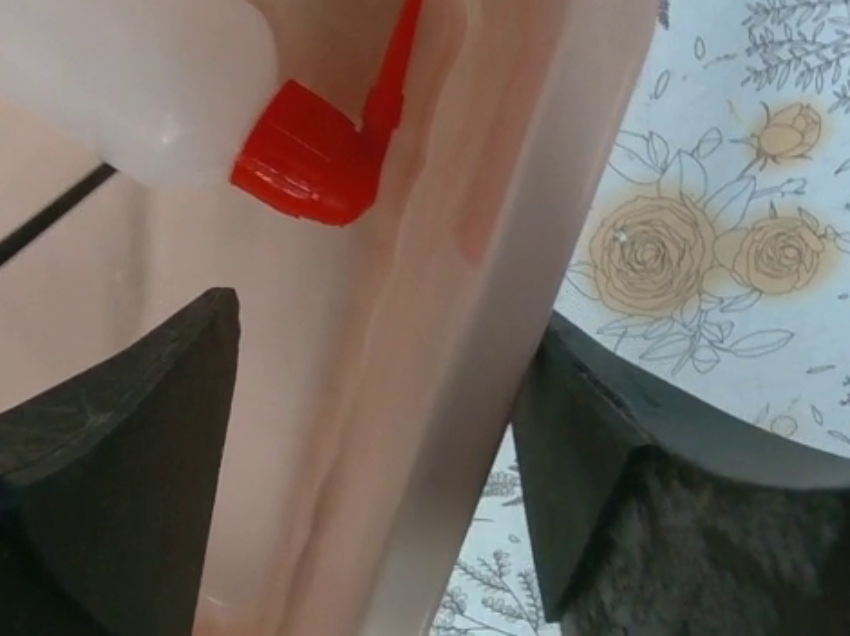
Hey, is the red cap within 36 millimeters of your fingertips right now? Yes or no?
no
